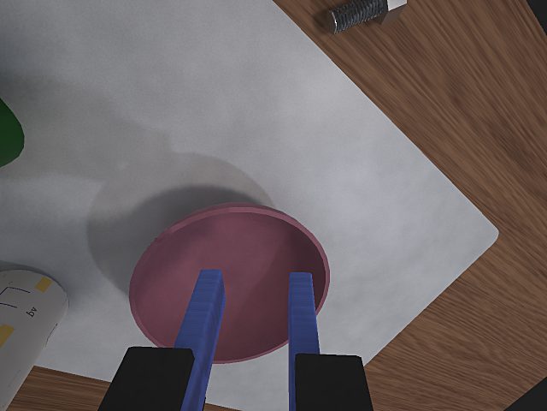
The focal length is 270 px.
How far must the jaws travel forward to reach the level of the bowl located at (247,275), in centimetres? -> Approximately 6.7 cm.
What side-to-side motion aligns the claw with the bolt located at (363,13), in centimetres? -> Best guess: 5.2 cm to the right.
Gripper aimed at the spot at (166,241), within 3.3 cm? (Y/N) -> N
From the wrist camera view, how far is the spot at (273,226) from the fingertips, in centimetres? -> My estimate: 7.5 cm.
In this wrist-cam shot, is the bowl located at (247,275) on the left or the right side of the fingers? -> From what I can see, left.
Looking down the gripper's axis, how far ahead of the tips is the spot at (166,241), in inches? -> 1.8 in ahead.
